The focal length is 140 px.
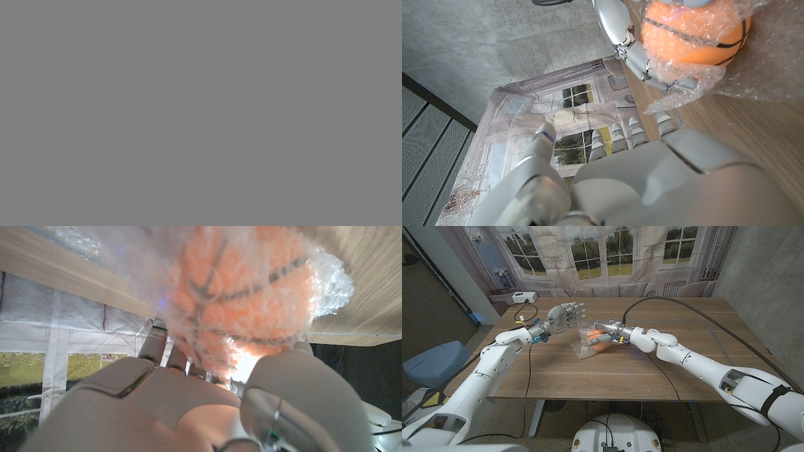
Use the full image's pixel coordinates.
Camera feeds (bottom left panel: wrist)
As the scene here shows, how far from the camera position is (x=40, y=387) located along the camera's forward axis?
1.089ft

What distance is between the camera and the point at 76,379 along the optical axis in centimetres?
38.1
